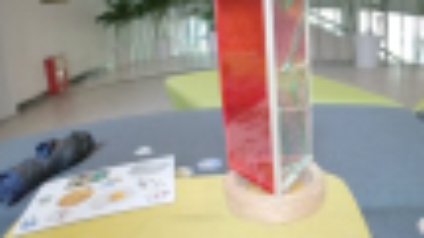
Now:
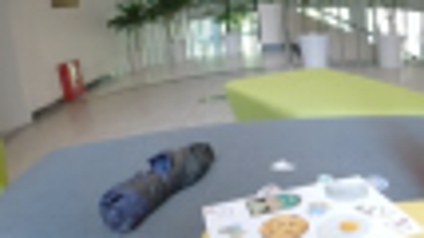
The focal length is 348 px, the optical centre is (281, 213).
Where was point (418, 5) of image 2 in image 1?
[398, 6]
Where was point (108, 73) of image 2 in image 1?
[95, 68]
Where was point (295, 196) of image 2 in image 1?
[104, 173]
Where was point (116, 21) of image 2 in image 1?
[105, 17]
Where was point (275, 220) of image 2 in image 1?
[76, 191]
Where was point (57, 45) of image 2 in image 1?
[45, 40]
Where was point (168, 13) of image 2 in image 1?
[156, 10]
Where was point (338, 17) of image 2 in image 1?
[321, 17]
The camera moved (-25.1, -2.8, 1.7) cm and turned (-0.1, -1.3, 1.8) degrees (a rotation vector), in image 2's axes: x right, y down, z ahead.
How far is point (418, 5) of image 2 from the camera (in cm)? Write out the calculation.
Match in image 1: (398, 6)
Lens distortion: too large to triangulate
Estimated depth ~ 393.0 cm
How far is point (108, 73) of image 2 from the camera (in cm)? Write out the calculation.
Match in image 1: (95, 68)
Lens distortion: too large to triangulate
Estimated depth ~ 532.5 cm
